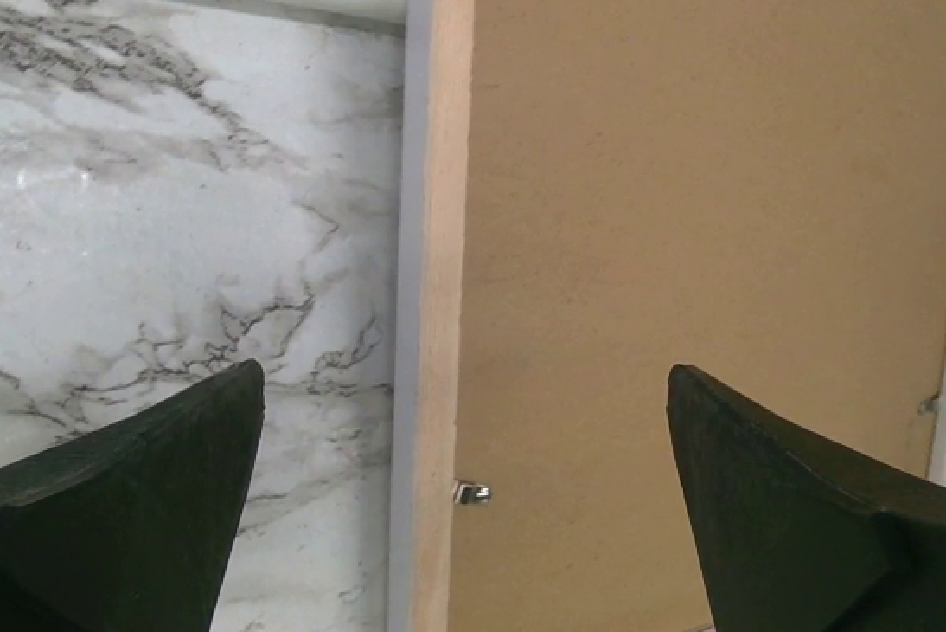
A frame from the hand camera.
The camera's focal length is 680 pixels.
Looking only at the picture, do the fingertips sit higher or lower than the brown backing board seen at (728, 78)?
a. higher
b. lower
b.
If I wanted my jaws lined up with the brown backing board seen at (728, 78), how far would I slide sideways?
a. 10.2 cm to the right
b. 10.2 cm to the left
a.
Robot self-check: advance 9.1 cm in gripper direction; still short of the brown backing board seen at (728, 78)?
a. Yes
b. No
a.
